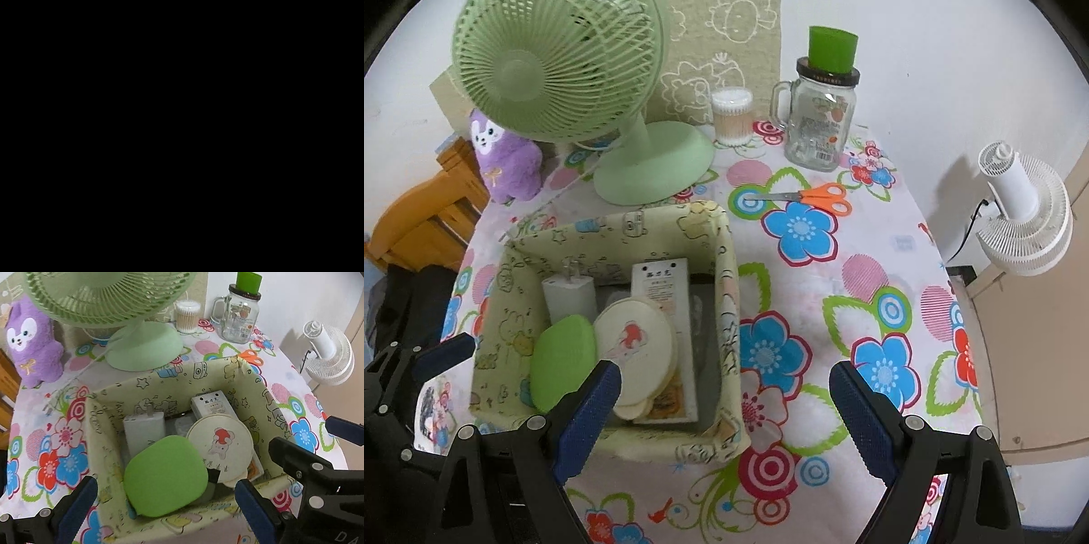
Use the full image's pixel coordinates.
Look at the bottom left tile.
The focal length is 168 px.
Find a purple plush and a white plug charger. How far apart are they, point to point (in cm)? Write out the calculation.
Purple plush: pixel (32, 344), depth ≈ 22.3 cm
White plug charger: pixel (144, 431), depth ≈ 19.0 cm
Gap in the image plane ≈ 29.9 cm
Depth gap = 22.3 - 19.0 = 3.3 cm
Total distance = √(gap in the image plane² + depth gap²) = √(29.9² + 3.3²) = 30.1 cm
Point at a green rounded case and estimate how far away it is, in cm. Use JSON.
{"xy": [163, 480], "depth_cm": 16.6}
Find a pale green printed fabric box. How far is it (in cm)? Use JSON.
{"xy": [180, 523], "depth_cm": 11.9}
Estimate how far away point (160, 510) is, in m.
0.157
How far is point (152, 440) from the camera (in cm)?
19.4
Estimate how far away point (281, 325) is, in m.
0.461
